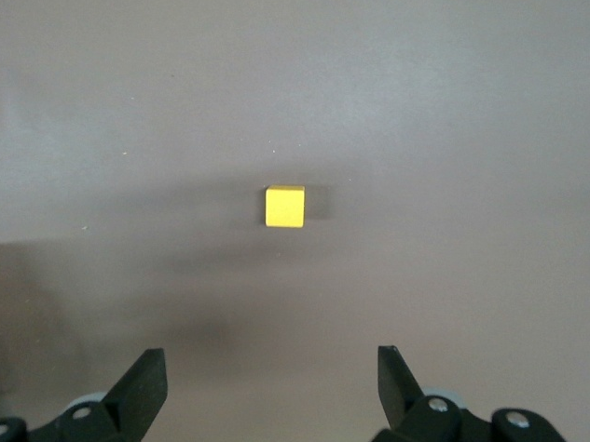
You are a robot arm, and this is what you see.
[request] Find the distance between the surface at (x=506, y=180) and the camera. No need to be exact.
[reply] 0.50 m
[request] Quick one: depth of the surface at (x=141, y=283)? No need to be exact.
[reply] 0.56 m
[request] distance camera the surface at (x=352, y=164)
No need to be exact.
[reply] 0.50 m
